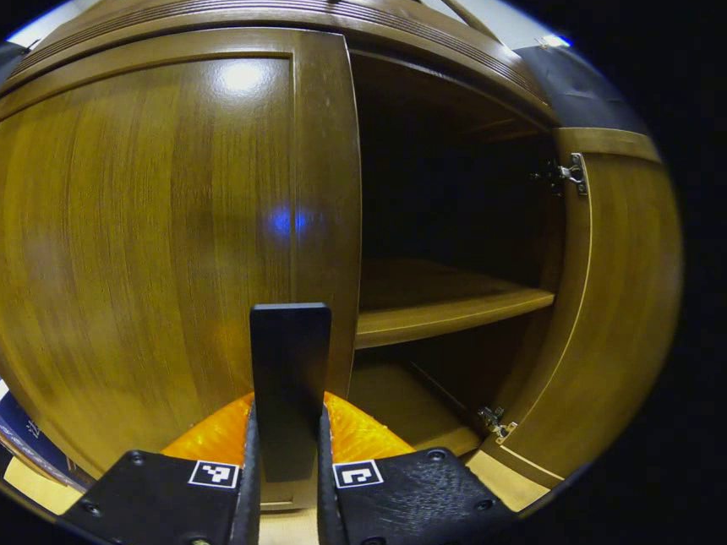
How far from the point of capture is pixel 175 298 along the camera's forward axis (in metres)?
0.099

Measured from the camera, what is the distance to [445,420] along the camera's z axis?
1.257ft

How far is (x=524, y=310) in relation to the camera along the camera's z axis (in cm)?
22.7

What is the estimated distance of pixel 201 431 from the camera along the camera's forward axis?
7.8 centimetres

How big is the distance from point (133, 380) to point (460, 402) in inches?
18.29

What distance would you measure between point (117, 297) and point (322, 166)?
122 millimetres

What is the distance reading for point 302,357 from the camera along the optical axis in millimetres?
103

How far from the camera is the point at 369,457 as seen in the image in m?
0.075

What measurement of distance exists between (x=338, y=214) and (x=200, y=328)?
9.1 centimetres

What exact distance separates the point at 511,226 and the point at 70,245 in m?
0.417

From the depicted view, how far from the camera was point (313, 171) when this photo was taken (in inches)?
4.56

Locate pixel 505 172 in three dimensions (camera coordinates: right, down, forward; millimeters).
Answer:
(200, -145, 304)

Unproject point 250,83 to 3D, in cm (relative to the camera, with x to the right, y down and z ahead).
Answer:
(-4.5, -10.4, 9.1)

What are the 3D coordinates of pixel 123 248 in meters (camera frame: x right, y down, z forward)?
(-0.103, -0.013, 0.084)

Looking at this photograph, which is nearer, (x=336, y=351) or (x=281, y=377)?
(x=281, y=377)

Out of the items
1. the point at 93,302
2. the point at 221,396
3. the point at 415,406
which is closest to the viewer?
the point at 93,302

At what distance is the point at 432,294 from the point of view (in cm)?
24.5

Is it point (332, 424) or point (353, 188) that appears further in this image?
point (353, 188)

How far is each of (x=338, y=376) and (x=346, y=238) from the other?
0.288ft

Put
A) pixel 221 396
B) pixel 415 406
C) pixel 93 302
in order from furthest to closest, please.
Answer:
pixel 415 406, pixel 221 396, pixel 93 302

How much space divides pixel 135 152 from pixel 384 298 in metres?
0.208

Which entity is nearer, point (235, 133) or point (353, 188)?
point (235, 133)

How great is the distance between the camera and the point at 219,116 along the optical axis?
90 mm
